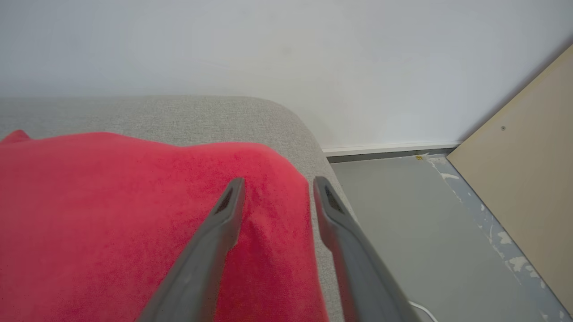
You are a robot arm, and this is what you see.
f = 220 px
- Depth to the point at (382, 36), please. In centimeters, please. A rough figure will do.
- 38 cm from the camera.
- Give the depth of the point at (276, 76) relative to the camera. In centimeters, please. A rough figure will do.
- It's 39 cm away.
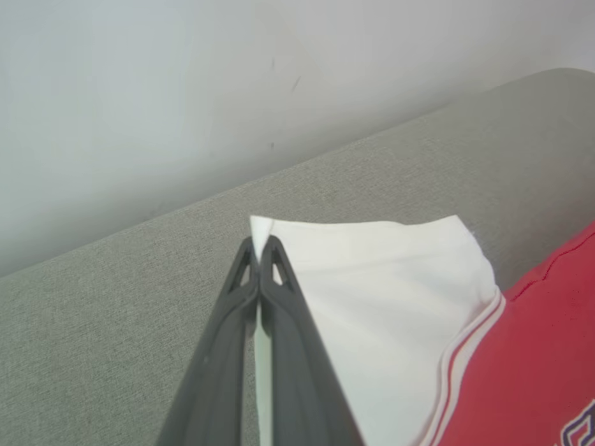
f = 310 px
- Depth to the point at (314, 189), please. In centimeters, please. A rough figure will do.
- 32 cm from the camera.
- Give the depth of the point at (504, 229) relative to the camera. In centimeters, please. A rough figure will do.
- It's 31 cm away.
